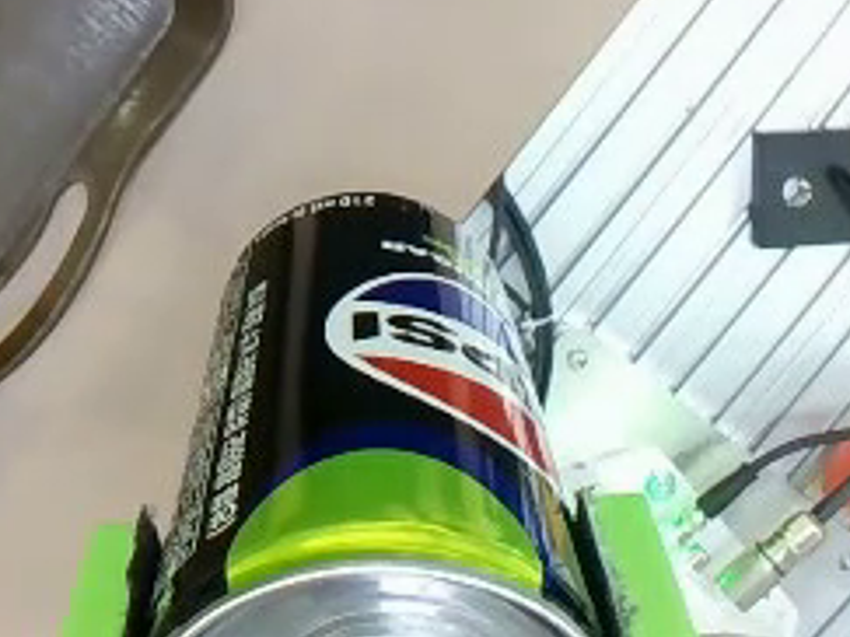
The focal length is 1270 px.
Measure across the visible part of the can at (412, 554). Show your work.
Real size: about 4.1 cm
Endpoints: (166, 554), (575, 554)
Size in pixels = 575 - 166 = 409 px
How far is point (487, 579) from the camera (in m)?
0.11
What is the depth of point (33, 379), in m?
0.49
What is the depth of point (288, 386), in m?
0.14
